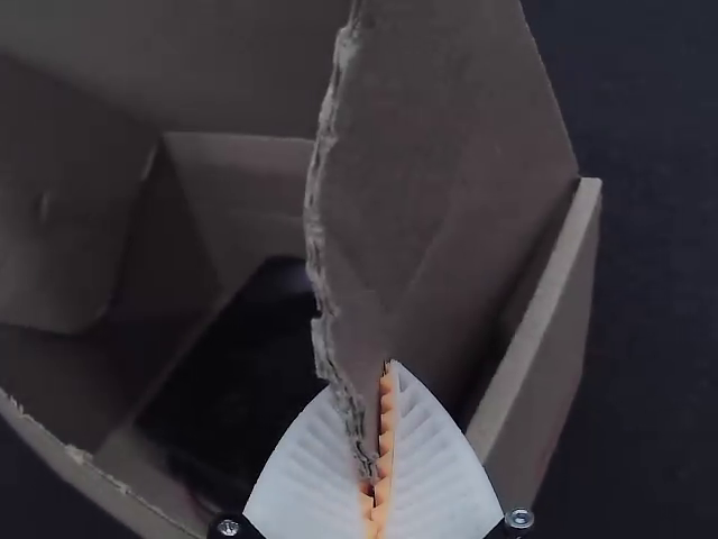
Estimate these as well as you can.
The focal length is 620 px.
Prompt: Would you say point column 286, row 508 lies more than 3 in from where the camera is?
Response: Yes.

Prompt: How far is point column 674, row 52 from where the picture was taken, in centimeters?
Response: Depth: 25.5 cm.

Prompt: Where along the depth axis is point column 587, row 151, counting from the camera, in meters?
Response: I'd estimate 0.254 m.

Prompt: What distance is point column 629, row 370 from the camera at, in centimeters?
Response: 21.3 cm, roughly.

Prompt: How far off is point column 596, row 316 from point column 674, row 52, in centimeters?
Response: Approximately 14.9 cm.

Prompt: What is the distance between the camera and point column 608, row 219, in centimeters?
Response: It's roughly 23.9 cm from the lens.

